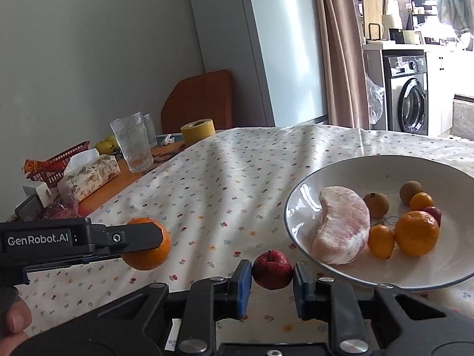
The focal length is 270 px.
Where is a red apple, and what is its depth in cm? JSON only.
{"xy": [273, 268], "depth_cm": 12.1}
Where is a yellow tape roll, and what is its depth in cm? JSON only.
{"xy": [199, 130], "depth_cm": 60.0}
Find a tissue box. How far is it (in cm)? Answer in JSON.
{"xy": [75, 186], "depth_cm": 45.3}
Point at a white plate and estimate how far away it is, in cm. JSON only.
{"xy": [471, 231], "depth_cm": 20.1}
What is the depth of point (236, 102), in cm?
120.7
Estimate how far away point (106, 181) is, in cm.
53.6
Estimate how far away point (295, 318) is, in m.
0.189
